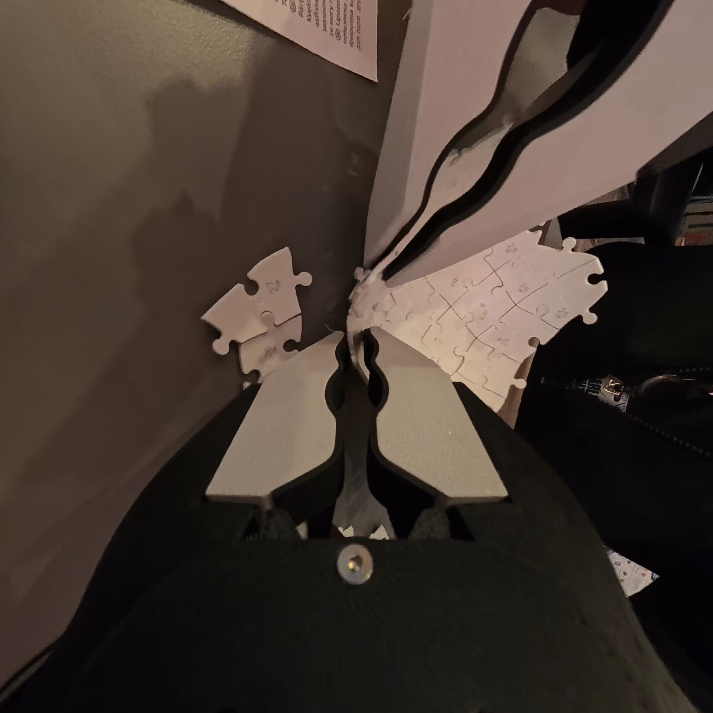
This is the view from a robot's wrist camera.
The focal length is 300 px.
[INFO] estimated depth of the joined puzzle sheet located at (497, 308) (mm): 164
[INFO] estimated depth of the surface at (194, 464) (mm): 69
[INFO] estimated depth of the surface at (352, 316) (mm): 123
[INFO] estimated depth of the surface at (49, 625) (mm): 95
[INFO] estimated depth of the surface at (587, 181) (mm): 69
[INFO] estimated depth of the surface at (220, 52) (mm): 87
